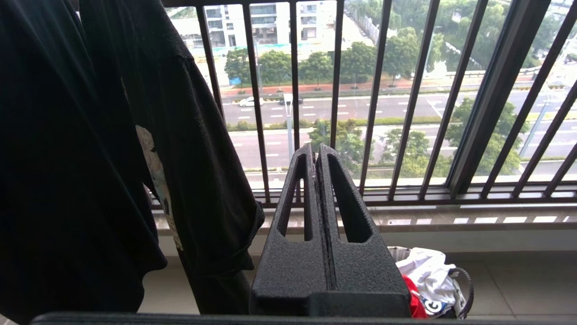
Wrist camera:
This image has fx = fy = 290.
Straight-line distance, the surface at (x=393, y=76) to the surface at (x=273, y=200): 634 millimetres.
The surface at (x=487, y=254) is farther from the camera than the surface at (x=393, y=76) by 365 millimetres.
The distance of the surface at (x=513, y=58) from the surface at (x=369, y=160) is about 532 millimetres.
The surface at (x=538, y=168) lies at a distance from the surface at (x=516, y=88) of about 411 millimetres.
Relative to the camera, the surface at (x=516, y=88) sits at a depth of 938 millimetres.
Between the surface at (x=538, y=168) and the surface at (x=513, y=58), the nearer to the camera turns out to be the surface at (x=513, y=58).
